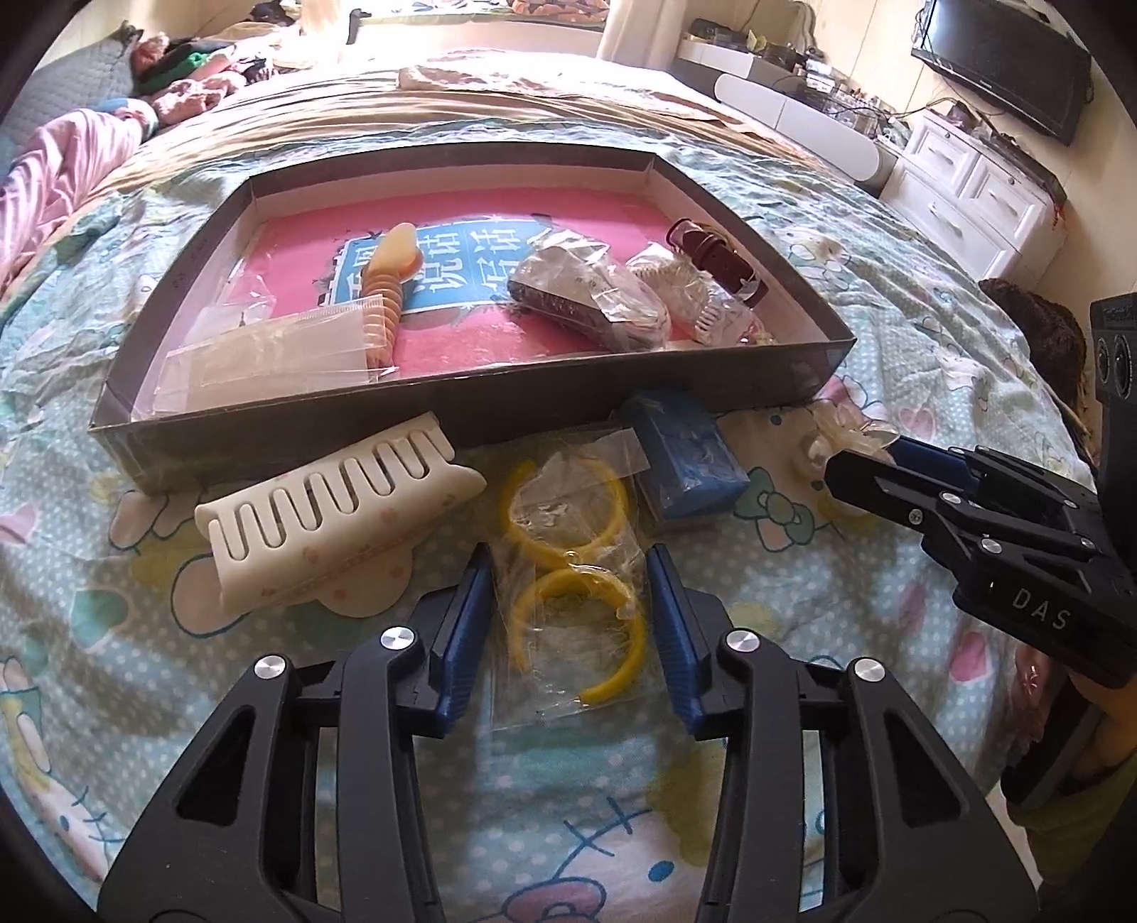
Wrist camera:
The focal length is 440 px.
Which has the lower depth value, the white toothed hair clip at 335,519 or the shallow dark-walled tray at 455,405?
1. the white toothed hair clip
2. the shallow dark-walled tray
1
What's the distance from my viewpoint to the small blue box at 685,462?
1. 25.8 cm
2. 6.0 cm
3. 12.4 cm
3
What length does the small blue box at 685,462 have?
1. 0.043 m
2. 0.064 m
1
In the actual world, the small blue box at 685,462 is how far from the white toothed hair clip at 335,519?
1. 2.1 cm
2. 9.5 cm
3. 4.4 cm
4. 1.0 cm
2
